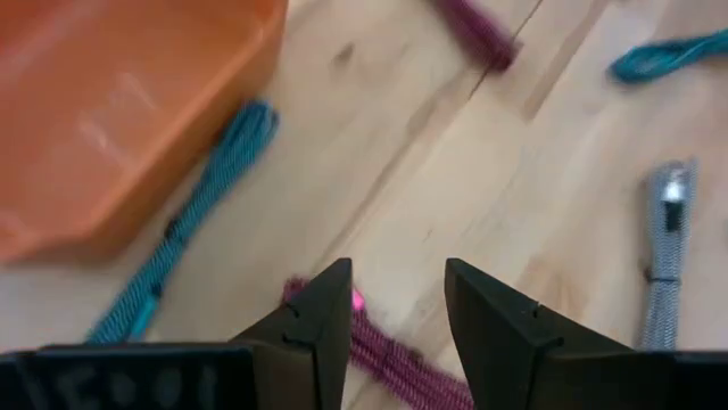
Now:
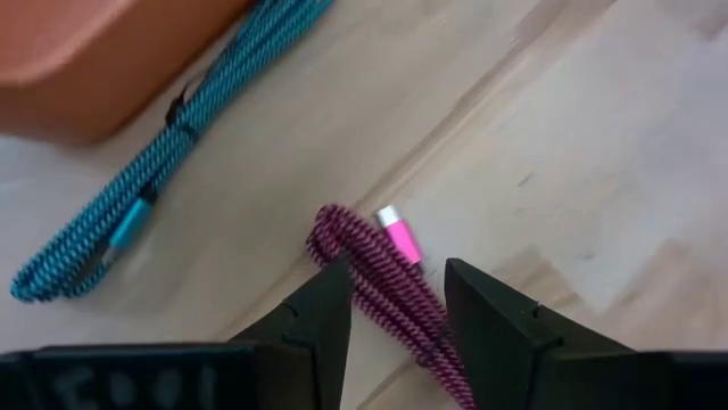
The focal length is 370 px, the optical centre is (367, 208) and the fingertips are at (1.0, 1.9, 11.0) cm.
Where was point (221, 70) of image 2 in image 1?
[201, 191]
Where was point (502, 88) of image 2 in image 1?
[401, 172]
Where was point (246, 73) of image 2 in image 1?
[219, 190]
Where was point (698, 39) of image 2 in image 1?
[523, 119]
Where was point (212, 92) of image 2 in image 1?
[196, 209]
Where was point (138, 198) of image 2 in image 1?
[149, 297]
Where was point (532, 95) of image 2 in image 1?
[423, 173]
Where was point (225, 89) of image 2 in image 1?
[205, 205]
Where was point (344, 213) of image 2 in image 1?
[302, 281]
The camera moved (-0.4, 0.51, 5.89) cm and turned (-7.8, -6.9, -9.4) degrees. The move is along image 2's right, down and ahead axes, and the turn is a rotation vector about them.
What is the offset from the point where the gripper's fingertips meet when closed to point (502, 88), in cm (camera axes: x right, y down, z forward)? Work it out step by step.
In image 1: (401, 172)
Lens distortion: small
Without the rotation = (401, 172) rotated by (7.8, 6.9, 9.4) degrees = (458, 129)
Shift in x = 458 − 502 = -44 px
Pixels from centre = 458 − 367 = 91 px
Depth = (focal length × move right − pixels from centre × move ahead) ÷ shift = (370 × (-0.4) − 91 × 5.89) ÷ (-44) = (-148 − 535.99) ÷ (-44) = -683.99 ÷ (-44) = 15.5 cm
Right of the camera = (x − centre x) × depth ÷ focal length = (502 − 367) × 15.5 ÷ 370 = 5.7 cm
Down from the camera = (y − centre y) × depth ÷ focal length = (88 − 208) × 15.5 ÷ 370 = -5.0 cm
From the fingertips = (right, down, depth) − fingertips = (5.7, -5.0, 15.5) − (1.0, 1.9, 11.0) = (4.7, -6.9, 4.5) cm
Between the fingers? no
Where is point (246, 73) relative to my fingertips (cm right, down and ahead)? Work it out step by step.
In image 1: (219, 190)
Lens distortion: small
Without the rotation = (219, 190) rotated by (7.8, 6.9, 9.4) degrees = (275, 121)
Shift in y = 121 − 73 = 48 px
Pixels from centre = 121 − 208 = -87 px
Depth = (focal length × move down − pixels from centre × move ahead) ÷ shift = (370 × 0.51 − (-87) × 5.89) ÷ 48 = (188.7 − (-512.43)) ÷ 48 = 701.13 ÷ 48 = 14.6 cm
Right of the camera = (x − centre x) × depth ÷ focal length = (246 − 367) × 14.6 ÷ 370 = -4.8 cm
Down from the camera = (y − centre y) × depth ÷ focal length = (73 − 208) × 14.6 ÷ 370 = -5.3 cm
From the fingertips = (right, down, depth) − fingertips = (-4.8, -5.3, 14.6) − (1.0, 1.9, 11.0) = (-5.8, -7.2, 3.6) cm
Between the fingers? no
